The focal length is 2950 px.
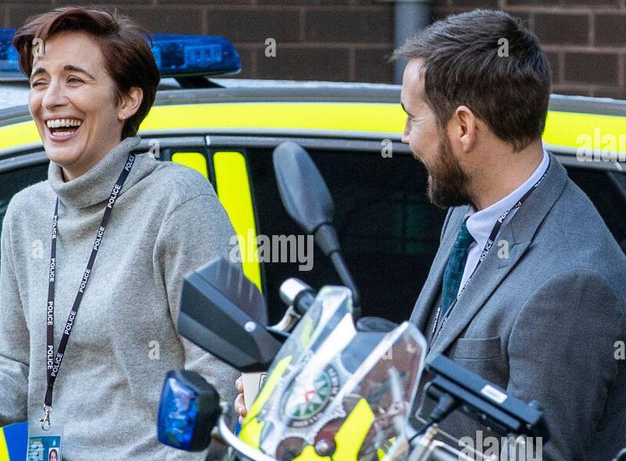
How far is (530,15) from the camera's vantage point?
14.1 m

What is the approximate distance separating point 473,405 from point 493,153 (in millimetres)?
1554

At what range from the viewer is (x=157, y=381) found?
17.0 ft

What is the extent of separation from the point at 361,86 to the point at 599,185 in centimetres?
82

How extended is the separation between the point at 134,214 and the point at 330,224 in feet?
5.44

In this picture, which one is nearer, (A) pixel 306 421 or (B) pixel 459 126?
(A) pixel 306 421

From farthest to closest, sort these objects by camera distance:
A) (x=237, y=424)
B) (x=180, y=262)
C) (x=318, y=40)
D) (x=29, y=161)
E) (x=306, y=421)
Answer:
(x=318, y=40) → (x=29, y=161) → (x=180, y=262) → (x=237, y=424) → (x=306, y=421)

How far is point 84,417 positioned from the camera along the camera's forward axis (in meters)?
5.24

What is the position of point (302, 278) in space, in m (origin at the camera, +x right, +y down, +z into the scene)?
(-0.02, 0.11, 6.59)

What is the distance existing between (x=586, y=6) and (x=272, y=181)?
762 centimetres

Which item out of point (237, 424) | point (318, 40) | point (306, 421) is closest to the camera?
point (306, 421)

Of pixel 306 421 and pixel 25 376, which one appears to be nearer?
pixel 306 421

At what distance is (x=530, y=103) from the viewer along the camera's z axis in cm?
489

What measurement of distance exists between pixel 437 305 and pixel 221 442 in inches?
63.1

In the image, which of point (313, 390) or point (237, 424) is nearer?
point (313, 390)

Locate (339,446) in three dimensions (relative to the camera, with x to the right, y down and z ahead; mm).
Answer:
(31, 252, 3442)

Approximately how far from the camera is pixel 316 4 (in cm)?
1412

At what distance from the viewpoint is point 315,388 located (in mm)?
3466

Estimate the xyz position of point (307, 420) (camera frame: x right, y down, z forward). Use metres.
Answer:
(-0.01, 0.22, 3.46)

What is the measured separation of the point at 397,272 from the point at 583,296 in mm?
2181

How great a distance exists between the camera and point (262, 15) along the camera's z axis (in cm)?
1409

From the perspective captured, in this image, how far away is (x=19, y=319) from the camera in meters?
5.60

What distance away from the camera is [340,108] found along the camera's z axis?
684 cm
